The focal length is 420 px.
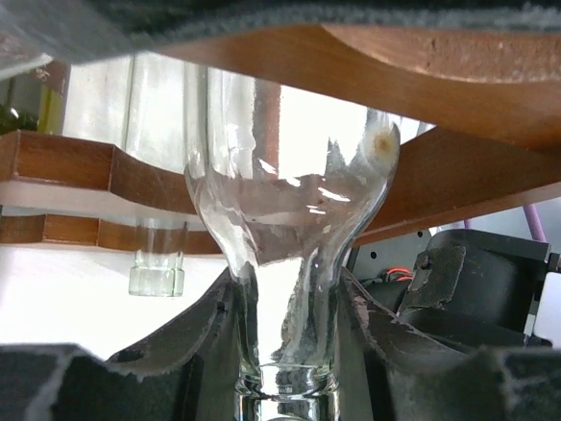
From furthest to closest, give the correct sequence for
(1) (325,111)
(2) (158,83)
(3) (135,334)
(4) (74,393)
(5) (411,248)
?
(5) (411,248) → (2) (158,83) → (3) (135,334) → (1) (325,111) → (4) (74,393)

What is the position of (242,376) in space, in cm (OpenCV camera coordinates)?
(-1.0, 4.6, 11.4)

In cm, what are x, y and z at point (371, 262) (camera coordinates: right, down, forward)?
(7.3, 4.2, 32.9)

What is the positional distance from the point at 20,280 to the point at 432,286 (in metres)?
0.23

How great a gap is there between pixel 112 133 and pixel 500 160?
23.4 cm

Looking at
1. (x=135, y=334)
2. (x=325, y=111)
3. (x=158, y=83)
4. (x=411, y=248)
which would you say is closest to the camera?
(x=325, y=111)

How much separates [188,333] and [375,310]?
0.04m

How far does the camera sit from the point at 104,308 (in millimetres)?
252

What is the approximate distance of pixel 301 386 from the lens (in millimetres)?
110

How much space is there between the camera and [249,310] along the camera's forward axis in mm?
113

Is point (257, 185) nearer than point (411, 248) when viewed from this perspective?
Yes

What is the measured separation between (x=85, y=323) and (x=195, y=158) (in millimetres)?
184

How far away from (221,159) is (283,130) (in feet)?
0.06

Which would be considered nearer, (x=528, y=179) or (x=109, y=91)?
(x=528, y=179)

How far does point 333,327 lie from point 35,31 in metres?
0.10

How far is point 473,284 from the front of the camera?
0.20 m

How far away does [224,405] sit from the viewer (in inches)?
3.90

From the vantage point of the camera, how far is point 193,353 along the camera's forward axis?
0.236ft

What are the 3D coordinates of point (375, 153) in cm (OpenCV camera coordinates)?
(2.5, -1.5, 10.7)

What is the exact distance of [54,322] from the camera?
0.787ft

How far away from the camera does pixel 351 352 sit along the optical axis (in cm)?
9.6

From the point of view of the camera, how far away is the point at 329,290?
0.12 metres

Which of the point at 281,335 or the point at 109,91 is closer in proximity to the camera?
the point at 281,335
